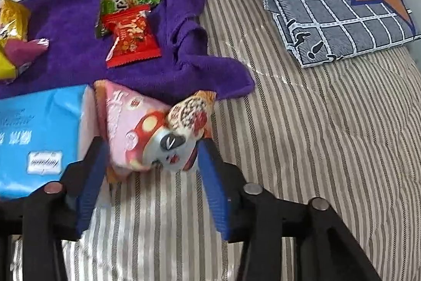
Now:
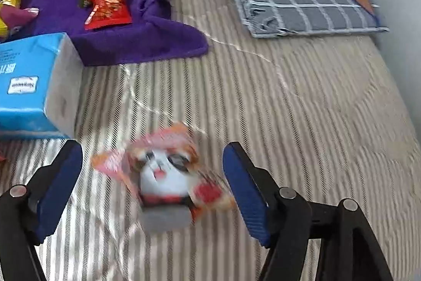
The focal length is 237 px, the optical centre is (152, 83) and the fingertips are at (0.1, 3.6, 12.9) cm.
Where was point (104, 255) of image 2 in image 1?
out of view
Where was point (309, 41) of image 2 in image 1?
[354, 63]
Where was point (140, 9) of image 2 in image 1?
[172, 43]
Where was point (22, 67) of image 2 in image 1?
[40, 136]
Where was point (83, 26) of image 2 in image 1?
[104, 63]
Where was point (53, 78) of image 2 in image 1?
[81, 153]
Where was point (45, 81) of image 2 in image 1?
[70, 156]
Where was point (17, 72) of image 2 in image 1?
[35, 143]
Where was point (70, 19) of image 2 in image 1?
[87, 53]
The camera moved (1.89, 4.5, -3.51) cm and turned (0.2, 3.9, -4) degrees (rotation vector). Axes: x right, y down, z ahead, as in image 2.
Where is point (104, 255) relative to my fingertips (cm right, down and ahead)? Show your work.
In image 1: out of view, so can't triangulate
Depth ≈ 13.9 cm
Right of the camera ≈ -3.6 cm
Down from the camera ≈ 12.7 cm
From the fingertips = (right, down, depth) − fingertips = (-3.6, 12.7, 13.9) − (0.1, 3.6, 12.9) = (-3.7, 9.1, 1.0) cm
Would the fingertips close on that exact spot? no
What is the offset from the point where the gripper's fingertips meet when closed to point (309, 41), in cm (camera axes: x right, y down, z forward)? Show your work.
In image 1: (354, 63)
Lens distortion: too large to triangulate
Depth ≈ 24.1 cm
Right of the camera ≈ 19.3 cm
Down from the camera ≈ -5.1 cm
From the fingertips = (right, down, depth) − fingertips = (19.3, -5.1, 24.1) − (0.1, 3.6, 12.9) = (19.2, -8.7, 11.2) cm
Would the fingertips close on that exact spot? no
